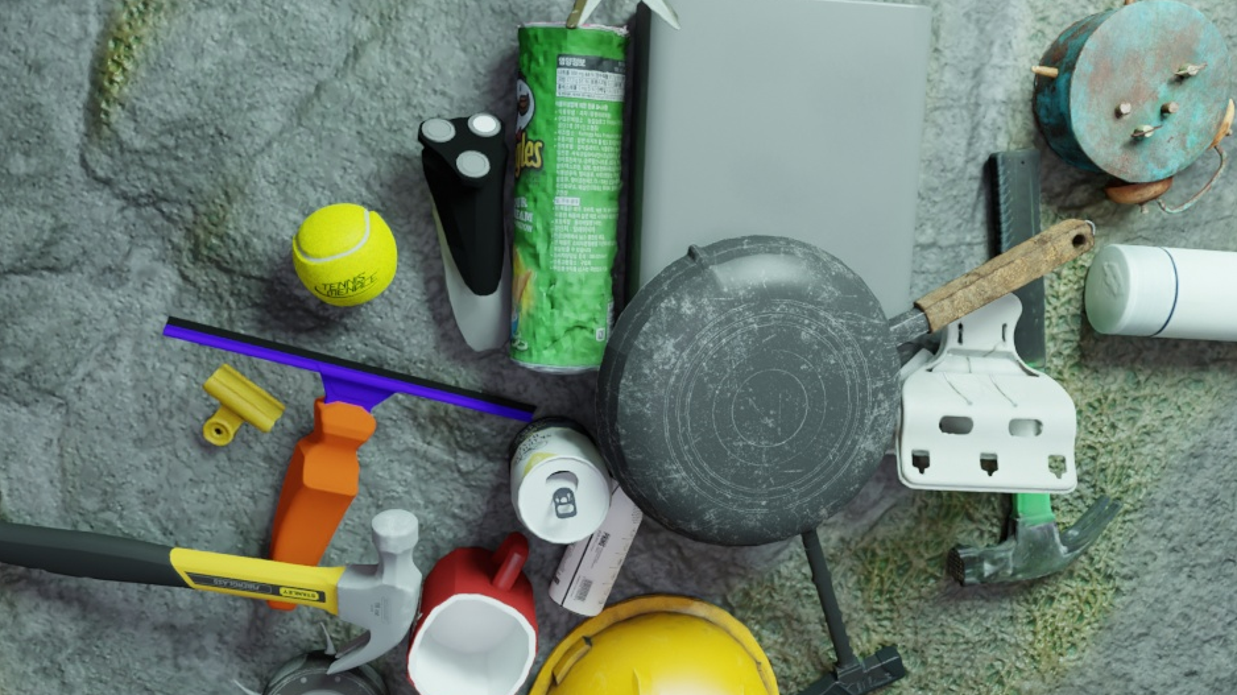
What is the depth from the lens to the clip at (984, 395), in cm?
85.2
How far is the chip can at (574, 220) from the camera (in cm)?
79.7
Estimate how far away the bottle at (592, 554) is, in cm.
86.2
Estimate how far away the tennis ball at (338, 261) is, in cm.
78.5
